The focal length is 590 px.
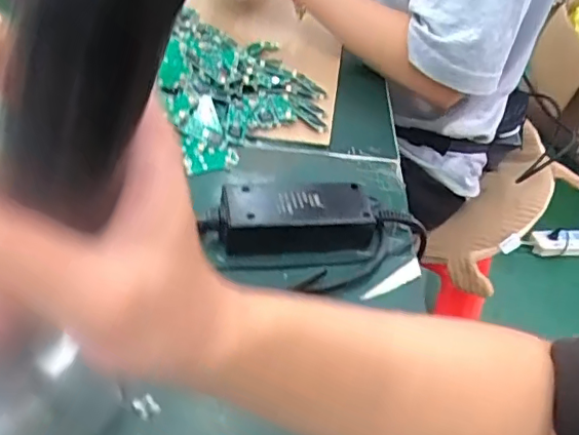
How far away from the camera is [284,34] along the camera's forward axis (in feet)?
2.551

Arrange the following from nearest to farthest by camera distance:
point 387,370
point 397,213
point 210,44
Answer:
point 387,370 → point 397,213 → point 210,44

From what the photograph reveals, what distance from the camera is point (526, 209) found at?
90.0cm

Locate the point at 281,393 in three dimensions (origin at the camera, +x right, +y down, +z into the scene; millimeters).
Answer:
(-3, 76, 255)

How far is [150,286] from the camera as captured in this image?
0.180 m

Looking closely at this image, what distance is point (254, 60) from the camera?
2.134 ft

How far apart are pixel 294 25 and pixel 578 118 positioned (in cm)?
156.3

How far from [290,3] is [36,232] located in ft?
2.072

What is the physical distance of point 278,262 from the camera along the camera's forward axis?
449mm

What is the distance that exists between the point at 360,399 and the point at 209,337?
94mm

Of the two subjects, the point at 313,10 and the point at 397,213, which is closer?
the point at 397,213

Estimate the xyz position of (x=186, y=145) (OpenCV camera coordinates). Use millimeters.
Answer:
(-96, -68, 552)

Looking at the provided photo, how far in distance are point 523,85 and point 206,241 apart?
696 mm

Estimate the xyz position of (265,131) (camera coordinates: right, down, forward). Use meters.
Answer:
(-0.024, -0.085, 0.583)

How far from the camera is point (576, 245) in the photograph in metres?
1.624

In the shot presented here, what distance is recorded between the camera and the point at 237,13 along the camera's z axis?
819mm

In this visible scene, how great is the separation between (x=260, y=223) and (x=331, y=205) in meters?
0.059

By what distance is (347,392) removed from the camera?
26.9cm

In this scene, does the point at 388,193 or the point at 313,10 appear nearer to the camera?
the point at 388,193

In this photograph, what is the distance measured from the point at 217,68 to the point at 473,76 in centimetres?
27.3

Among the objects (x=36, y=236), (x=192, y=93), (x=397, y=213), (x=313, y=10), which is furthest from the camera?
(x=313, y=10)

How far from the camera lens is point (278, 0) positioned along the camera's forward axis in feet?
2.446
